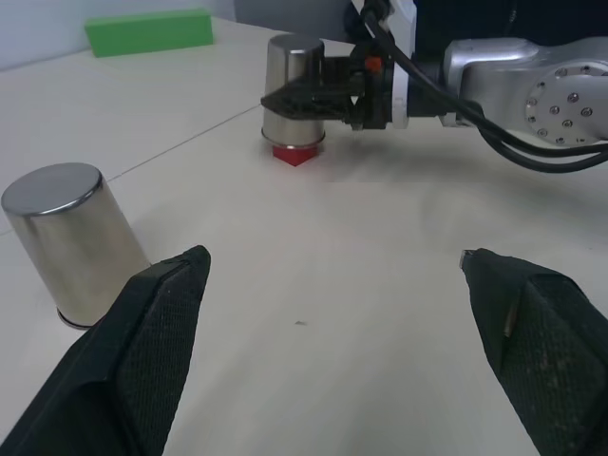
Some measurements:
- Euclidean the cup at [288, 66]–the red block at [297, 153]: 7.9 centimeters.
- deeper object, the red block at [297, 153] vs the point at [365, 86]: The red block at [297, 153].
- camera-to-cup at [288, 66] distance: 29.1 centimeters.
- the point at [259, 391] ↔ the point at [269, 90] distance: 24.0 centimeters.
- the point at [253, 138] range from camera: 39.2 centimeters.
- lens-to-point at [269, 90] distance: 31.9 centimeters.
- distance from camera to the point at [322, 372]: 19.2 centimeters.
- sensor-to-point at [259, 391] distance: 18.6 centimeters.
